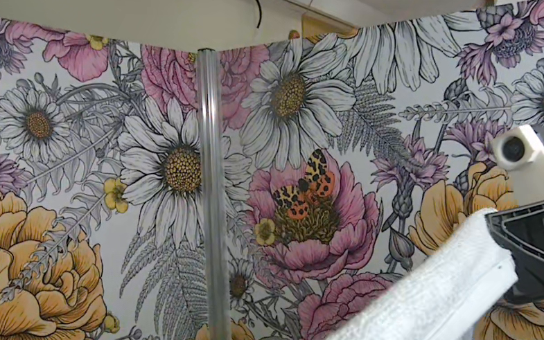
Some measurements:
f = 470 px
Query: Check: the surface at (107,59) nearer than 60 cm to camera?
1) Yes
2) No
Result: 2) No
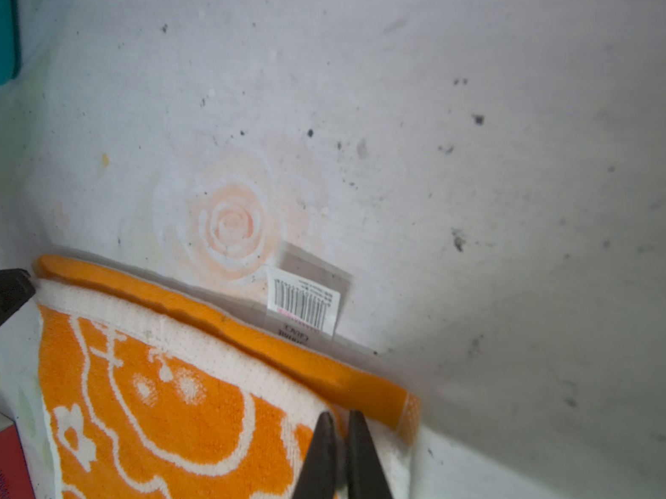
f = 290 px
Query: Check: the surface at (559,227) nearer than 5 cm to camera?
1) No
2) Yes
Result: 1) No
